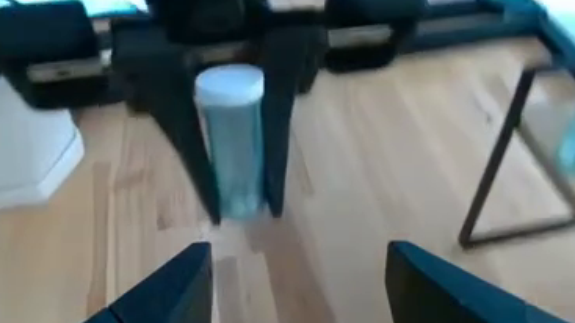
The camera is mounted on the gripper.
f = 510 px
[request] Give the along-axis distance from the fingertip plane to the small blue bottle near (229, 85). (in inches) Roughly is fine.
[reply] 4 in
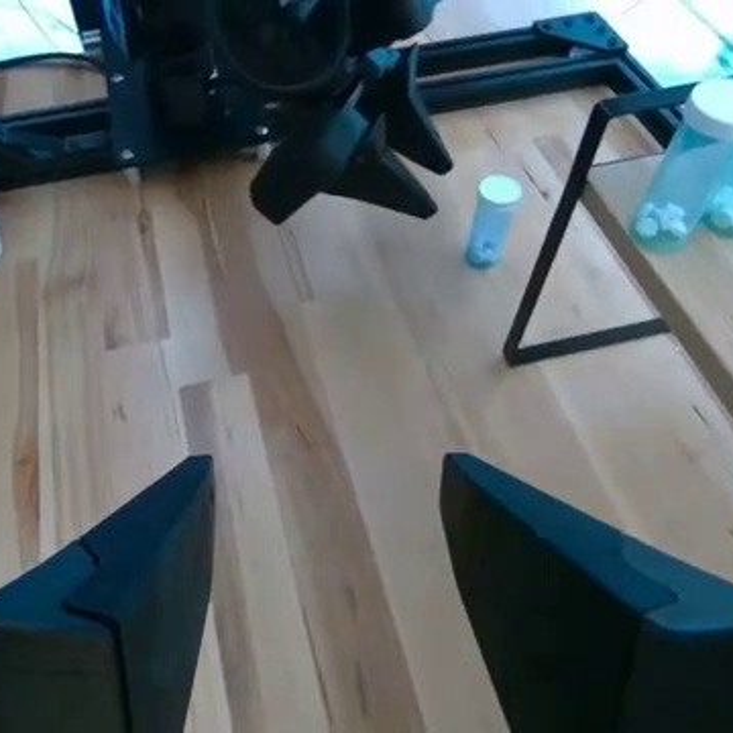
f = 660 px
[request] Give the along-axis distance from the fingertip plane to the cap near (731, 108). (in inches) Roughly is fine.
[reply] 6 in
